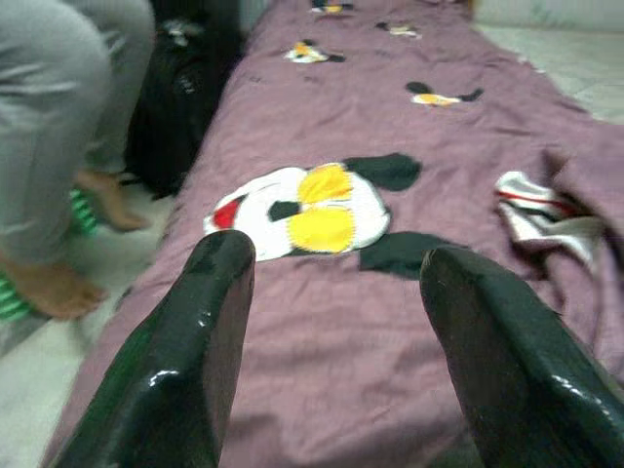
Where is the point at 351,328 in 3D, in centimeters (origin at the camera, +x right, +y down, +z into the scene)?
(2.5, 6.4, 26.7)

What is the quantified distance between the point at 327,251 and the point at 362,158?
0.202 m

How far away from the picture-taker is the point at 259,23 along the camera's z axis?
3.776 feet

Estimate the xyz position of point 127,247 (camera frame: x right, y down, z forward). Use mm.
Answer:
(-476, 37, 1011)

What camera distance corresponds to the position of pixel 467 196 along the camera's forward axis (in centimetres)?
44.0

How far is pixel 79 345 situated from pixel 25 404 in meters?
0.130

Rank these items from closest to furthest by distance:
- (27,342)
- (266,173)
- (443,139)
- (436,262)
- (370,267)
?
(436,262)
(370,267)
(266,173)
(443,139)
(27,342)

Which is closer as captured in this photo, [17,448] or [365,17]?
[17,448]

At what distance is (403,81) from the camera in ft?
2.553

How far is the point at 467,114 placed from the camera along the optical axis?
654 mm

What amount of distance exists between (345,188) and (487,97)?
0.441 metres

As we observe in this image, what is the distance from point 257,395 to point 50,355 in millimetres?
760

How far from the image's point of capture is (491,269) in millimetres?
79

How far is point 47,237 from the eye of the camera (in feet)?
2.334

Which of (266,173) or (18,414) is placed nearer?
(266,173)

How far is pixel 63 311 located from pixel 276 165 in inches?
25.46

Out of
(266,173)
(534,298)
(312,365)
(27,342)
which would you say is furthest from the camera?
(27,342)

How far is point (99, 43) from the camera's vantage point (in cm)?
58.7

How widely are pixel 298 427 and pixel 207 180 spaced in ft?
1.078

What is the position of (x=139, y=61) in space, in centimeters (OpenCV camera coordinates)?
(-35.1, -34.4, 79.9)

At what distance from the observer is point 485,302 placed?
0.231ft

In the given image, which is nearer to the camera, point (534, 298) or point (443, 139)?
point (534, 298)

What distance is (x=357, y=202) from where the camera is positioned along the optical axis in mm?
424
